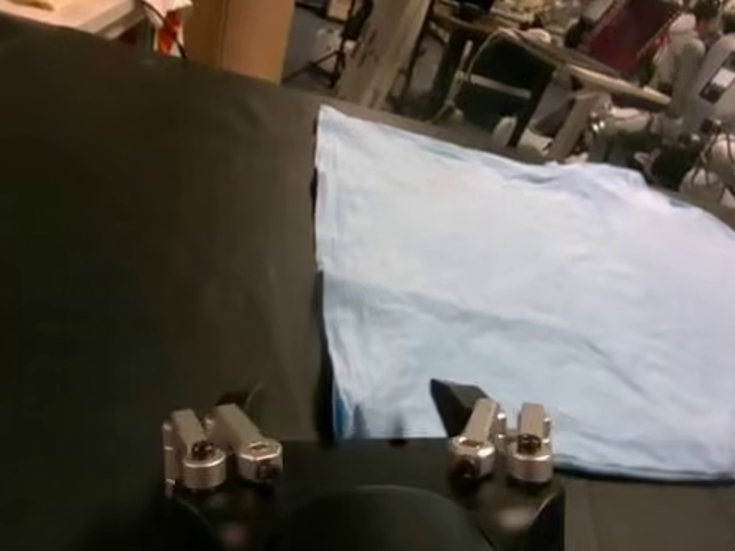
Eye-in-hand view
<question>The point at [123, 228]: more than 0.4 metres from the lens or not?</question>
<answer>No.</answer>
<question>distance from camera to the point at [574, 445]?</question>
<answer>Roughly 0.272 metres.</answer>
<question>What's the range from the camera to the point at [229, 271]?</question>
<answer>Approximately 0.299 metres.</answer>
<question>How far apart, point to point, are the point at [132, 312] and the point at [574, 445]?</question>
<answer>Approximately 0.246 metres.</answer>
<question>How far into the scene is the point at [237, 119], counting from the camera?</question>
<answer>The depth is 0.483 metres.</answer>
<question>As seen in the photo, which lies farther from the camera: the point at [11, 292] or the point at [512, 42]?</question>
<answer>That would be the point at [512, 42].</answer>
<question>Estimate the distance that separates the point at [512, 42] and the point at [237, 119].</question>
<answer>My estimate is 1.768 metres.</answer>
